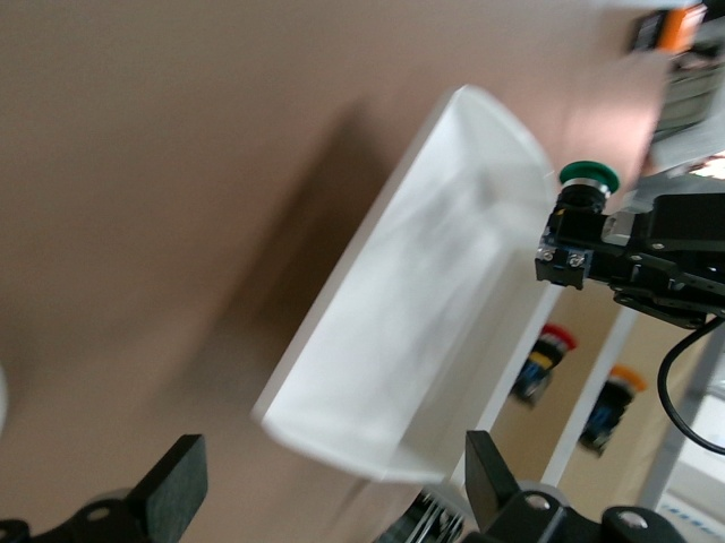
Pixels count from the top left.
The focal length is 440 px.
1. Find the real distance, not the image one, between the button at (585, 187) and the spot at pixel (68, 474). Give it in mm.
about 410 millimeters
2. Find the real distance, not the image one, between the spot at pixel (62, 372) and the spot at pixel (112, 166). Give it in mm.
about 118 millimeters
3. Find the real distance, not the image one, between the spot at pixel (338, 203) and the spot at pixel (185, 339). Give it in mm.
about 161 millimeters
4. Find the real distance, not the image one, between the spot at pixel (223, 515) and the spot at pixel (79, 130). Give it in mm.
about 350 millimeters
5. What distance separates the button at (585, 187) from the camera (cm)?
about 34.1 centimeters
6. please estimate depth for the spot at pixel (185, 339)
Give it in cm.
about 29.9 centimeters
